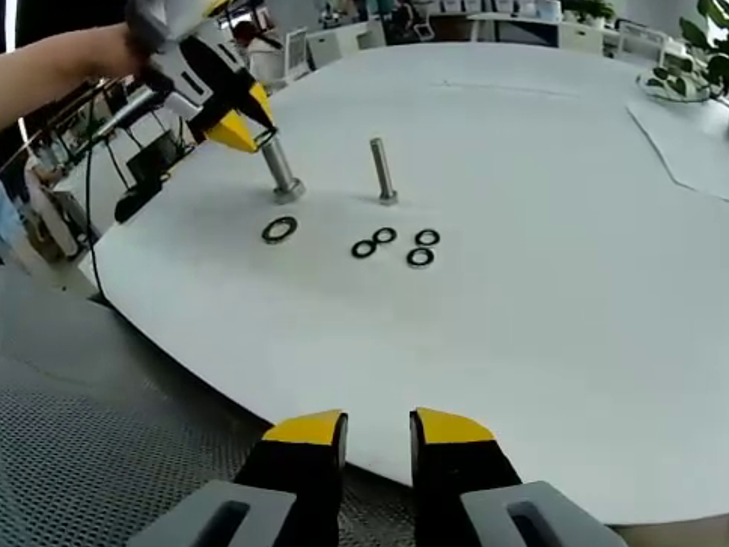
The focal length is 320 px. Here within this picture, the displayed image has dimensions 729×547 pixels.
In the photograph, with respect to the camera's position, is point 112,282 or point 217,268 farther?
point 112,282

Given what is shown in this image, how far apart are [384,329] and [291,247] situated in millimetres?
119

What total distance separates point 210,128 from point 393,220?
0.577ft

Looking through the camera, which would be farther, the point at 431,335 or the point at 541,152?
the point at 541,152

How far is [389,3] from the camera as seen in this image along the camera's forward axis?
109.48 inches

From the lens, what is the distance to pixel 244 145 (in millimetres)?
249

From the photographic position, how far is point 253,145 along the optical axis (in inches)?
10.05

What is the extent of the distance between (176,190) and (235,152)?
119 mm

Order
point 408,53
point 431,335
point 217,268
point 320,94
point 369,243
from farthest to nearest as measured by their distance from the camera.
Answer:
1. point 408,53
2. point 320,94
3. point 217,268
4. point 369,243
5. point 431,335

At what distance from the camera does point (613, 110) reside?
13.38 inches

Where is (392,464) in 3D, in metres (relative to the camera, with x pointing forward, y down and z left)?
(0.136, 0.095, -0.014)

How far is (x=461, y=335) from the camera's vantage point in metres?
0.177

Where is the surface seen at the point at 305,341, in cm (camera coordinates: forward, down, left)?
(19.9, 4.4, 3.8)

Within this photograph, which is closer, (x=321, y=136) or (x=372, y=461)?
(x=372, y=461)

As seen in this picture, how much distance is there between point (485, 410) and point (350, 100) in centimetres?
55.5

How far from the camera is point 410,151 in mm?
336

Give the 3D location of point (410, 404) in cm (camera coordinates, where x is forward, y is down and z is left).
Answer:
(15.7, 6.9, -2.4)

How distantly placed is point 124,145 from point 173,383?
2218 millimetres

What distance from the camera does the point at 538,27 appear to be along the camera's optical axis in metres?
2.700

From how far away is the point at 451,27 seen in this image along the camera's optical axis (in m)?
3.475

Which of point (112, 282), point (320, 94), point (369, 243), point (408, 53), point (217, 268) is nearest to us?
point (369, 243)

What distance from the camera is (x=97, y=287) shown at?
0.324 metres

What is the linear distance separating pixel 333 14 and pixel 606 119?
15.506ft
